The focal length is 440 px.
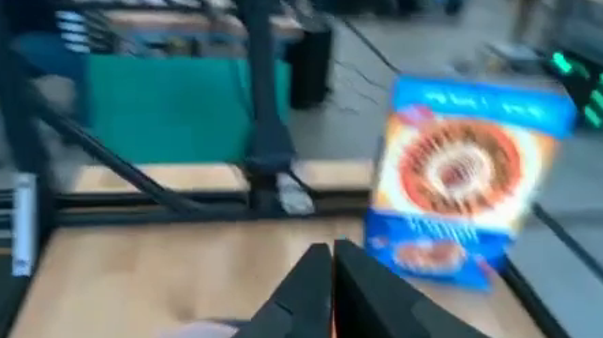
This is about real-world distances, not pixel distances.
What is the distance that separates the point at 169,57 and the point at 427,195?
1561 millimetres

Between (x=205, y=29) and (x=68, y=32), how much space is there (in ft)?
2.011

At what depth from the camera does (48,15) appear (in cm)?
200.4

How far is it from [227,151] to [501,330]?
62.41 inches

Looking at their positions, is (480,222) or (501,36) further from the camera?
(501,36)

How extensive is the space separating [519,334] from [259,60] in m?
0.551

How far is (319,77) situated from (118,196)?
2.582 meters

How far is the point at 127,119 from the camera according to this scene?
196.7cm

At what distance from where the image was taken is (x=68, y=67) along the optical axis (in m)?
2.131

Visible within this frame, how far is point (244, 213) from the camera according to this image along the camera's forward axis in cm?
77.4

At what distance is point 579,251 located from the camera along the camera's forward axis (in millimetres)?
2207

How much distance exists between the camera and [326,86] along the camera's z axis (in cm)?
328.4

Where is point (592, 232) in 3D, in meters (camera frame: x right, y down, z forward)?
(1.513, 0.333, 2.353)

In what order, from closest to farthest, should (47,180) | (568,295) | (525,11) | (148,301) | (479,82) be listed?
1. (479,82)
2. (148,301)
3. (47,180)
4. (568,295)
5. (525,11)

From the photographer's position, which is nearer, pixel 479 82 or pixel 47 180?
pixel 479 82

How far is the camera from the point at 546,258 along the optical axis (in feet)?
6.969

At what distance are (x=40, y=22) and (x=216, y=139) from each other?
3.263 ft

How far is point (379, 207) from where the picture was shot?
25.08 inches

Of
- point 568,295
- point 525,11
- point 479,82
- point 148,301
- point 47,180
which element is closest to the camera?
point 479,82

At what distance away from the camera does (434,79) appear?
542mm

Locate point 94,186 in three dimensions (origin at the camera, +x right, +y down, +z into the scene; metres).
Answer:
(-0.384, 0.032, 0.803)

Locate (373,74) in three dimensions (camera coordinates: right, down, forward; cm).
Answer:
(62.6, -83.4, 402.4)

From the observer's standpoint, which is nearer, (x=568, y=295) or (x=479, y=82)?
(x=479, y=82)
